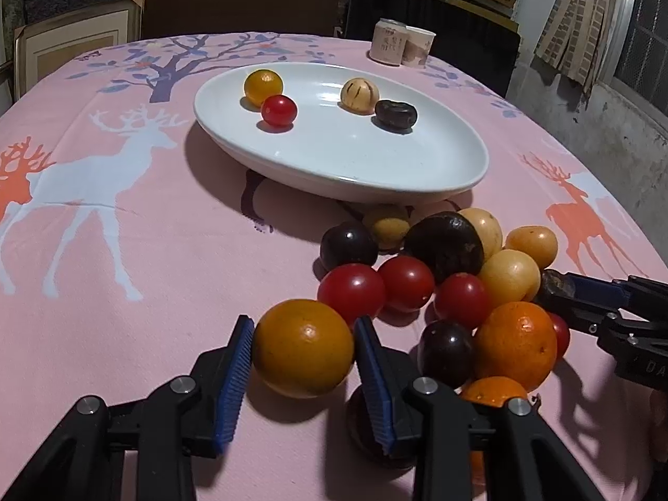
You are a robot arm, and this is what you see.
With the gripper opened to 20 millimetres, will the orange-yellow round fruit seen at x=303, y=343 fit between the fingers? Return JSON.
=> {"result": false}
